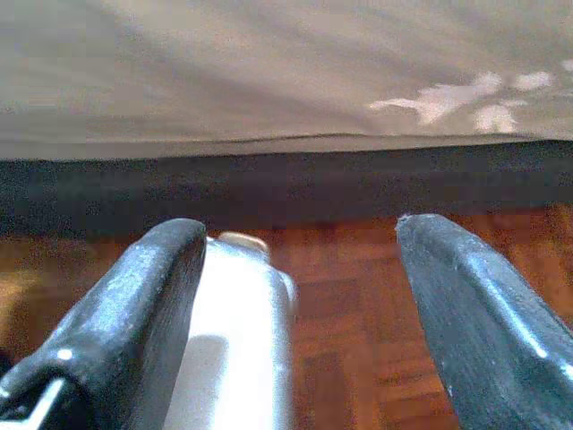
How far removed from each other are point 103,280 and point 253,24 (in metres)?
0.175

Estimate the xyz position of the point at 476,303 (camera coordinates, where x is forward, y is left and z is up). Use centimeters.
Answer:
(6.3, -3.4, -1.6)

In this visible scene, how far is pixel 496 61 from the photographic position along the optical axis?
0.269 meters

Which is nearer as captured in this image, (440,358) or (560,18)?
(440,358)

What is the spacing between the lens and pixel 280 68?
0.741ft

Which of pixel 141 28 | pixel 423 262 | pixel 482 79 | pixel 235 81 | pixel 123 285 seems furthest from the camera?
pixel 482 79

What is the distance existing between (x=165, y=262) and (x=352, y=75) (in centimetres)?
21.4

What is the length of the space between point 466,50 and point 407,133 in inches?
3.77

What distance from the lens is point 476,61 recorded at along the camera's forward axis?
26.4 cm

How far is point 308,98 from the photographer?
25.5 centimetres

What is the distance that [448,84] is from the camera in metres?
0.282

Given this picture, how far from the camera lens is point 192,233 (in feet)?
0.285

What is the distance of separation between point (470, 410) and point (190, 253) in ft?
0.211

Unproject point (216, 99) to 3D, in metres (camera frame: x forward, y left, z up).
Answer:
(0.241, 0.046, 0.075)

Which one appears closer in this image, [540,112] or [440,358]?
[440,358]

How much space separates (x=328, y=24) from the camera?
20.6 centimetres

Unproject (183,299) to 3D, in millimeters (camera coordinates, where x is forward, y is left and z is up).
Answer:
(79, 22, -19)

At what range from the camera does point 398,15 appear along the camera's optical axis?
0.696ft

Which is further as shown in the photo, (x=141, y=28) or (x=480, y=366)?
(x=141, y=28)

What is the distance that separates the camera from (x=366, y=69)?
242mm

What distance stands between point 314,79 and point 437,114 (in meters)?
0.139

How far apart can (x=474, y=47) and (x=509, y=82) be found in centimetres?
7.3

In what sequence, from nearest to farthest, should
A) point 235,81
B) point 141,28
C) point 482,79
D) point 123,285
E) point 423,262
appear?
point 123,285
point 423,262
point 141,28
point 235,81
point 482,79
